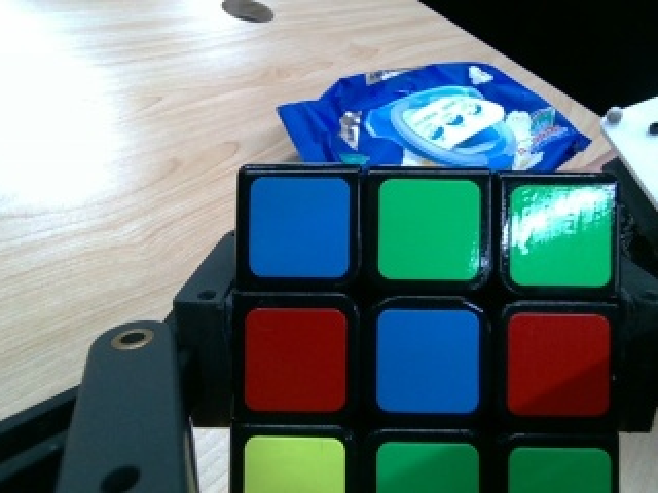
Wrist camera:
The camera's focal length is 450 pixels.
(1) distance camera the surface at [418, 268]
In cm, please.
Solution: 7.4 cm
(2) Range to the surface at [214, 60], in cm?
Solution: 35.8 cm
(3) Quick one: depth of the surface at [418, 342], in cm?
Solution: 7.3 cm
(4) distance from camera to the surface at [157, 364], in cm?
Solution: 6.8 cm
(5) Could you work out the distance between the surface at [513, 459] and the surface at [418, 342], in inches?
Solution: 1.0 in
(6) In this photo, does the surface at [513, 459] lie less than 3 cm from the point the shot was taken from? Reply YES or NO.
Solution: NO
